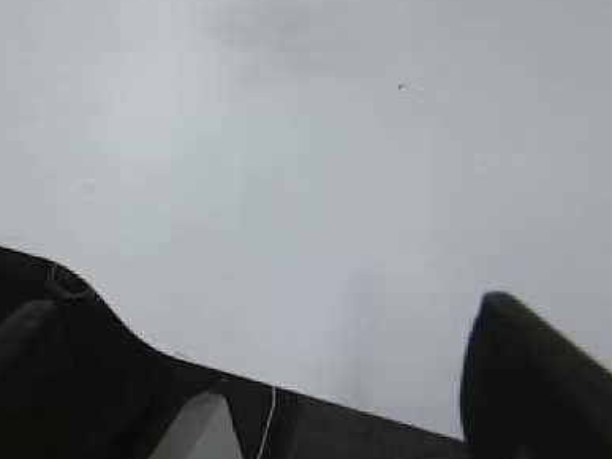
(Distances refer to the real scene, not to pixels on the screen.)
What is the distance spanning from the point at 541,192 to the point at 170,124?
15.1 centimetres

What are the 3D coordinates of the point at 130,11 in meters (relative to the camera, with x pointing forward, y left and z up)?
(0.315, 0.072, 0.090)

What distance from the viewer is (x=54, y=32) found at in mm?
318

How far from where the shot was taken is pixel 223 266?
0.31 meters

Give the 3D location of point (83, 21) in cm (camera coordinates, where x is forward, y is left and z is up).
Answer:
(31.7, 9.3, 8.6)

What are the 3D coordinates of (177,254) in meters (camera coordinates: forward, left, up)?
(0.315, 0.052, -0.010)

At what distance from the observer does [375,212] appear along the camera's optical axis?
31.1cm

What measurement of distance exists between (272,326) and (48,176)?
11.2 centimetres

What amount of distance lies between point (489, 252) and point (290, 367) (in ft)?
0.30

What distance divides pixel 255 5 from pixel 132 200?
0.09 m

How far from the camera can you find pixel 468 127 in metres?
0.31

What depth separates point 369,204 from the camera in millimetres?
311

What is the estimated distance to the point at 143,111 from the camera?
31.6 cm

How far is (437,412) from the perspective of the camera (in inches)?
12.18

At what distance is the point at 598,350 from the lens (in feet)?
1.01

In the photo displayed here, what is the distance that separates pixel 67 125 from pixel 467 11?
0.554 ft

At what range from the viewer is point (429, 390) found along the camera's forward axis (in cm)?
31.0

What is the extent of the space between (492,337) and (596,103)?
225 millimetres
